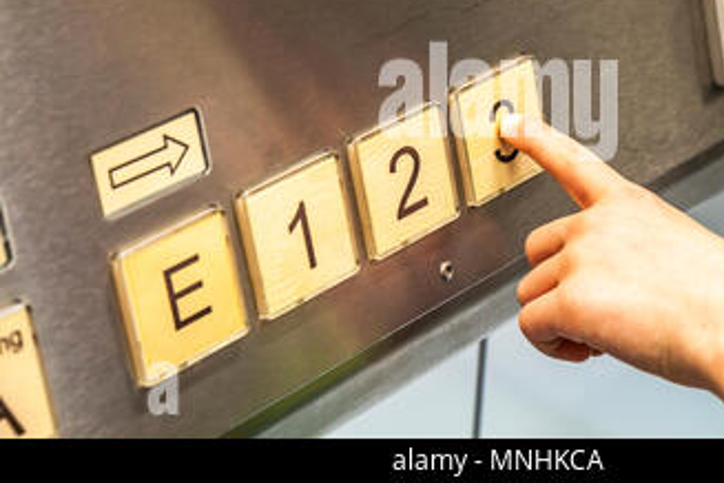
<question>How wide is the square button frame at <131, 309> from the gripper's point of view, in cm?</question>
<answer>about 4.7 centimeters</answer>
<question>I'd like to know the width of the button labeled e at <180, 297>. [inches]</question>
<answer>about 1.8 inches</answer>
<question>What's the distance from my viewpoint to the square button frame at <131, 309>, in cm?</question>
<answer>about 74.3 centimeters</answer>
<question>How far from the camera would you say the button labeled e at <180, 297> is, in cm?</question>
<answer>about 75.6 centimeters</answer>
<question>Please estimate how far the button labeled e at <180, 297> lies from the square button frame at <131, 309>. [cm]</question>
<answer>about 1.9 centimeters</answer>
